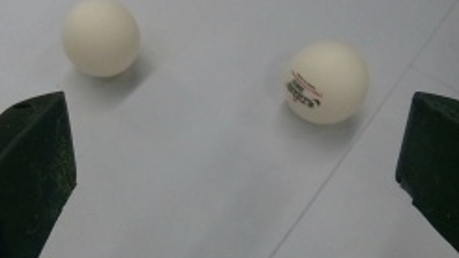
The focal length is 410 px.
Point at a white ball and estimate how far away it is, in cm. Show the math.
Pixel: (99, 28)
Edge pixels: (62, 37), (139, 37)
Size in the image = 139 - 62 = 77 px
True size ~ 3.8 cm
Depth = focal length * true size / size in the image = 410 * 3.8 / 77 = 20.2 cm
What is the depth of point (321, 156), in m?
0.200
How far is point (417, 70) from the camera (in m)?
0.229
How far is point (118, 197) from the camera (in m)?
0.188
